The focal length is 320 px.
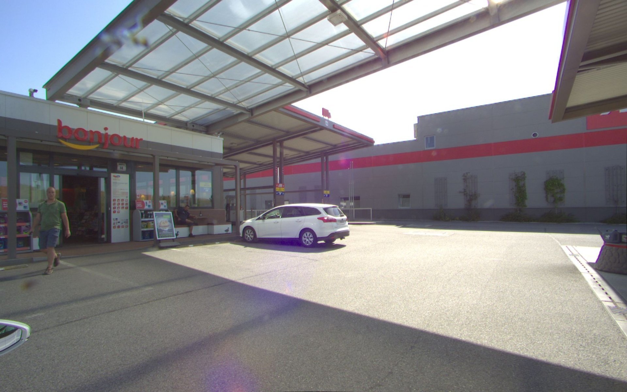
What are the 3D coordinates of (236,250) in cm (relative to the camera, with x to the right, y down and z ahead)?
(-250, 149, 1035)

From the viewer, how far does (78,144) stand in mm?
8951

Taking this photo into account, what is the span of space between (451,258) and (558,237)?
28.3 ft

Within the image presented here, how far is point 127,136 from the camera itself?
11.7m

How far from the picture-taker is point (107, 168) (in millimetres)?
13650

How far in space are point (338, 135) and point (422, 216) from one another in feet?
37.0

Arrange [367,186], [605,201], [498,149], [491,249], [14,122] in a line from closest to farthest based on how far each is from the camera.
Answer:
[14,122], [491,249], [605,201], [498,149], [367,186]

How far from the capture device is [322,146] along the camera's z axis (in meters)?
26.2

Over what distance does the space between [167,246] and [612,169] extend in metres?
27.7

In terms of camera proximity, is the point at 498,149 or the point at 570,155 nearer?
the point at 570,155

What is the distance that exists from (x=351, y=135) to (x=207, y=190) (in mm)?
10779

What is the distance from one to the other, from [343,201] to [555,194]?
699 inches

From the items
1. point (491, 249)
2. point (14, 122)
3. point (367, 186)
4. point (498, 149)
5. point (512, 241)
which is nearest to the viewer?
point (14, 122)

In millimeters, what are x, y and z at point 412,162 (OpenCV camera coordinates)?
(9087, -3434, 29380)

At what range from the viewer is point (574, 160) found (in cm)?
2288

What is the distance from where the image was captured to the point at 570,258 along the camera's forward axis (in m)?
9.28

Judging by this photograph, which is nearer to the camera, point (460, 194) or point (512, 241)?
point (512, 241)

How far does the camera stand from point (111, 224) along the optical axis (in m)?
11.1

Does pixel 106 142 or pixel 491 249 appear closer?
pixel 106 142

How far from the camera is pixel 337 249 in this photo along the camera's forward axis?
35.2 ft

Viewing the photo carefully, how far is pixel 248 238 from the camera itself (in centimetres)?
1245

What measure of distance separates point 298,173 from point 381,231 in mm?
19872

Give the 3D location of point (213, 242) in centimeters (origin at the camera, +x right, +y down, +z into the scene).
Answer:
(-370, 143, 1174)
